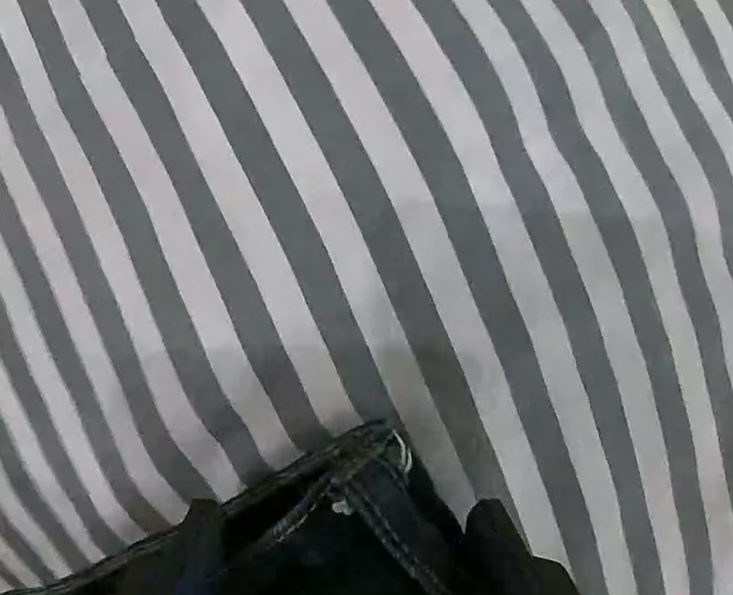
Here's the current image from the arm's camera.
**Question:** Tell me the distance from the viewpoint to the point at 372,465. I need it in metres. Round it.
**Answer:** 0.12

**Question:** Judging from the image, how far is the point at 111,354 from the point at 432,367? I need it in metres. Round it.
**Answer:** 0.08

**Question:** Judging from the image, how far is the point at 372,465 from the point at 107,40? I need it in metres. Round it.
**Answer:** 0.13

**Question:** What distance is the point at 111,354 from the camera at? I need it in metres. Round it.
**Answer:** 0.13

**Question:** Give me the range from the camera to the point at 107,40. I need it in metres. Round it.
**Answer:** 0.12

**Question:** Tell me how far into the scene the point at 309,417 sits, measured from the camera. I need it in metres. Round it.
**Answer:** 0.13

